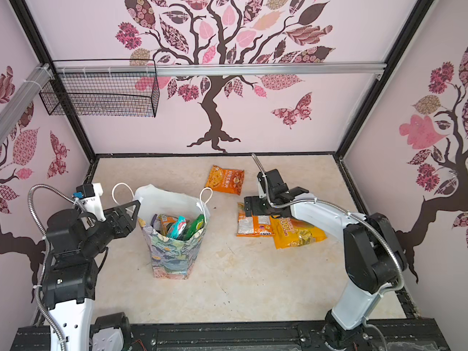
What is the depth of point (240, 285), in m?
0.86
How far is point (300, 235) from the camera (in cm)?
91.7
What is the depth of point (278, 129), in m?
1.19
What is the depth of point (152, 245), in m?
0.72
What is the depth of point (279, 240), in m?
0.94
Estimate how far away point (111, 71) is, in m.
0.92
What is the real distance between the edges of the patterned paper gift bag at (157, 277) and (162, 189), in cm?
29.2
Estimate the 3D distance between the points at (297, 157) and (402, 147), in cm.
40.8
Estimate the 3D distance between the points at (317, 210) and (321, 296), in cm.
39.9
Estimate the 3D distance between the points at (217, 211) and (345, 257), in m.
0.58
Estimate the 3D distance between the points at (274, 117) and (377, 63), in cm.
40.7
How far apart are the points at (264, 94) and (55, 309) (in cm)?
97.2
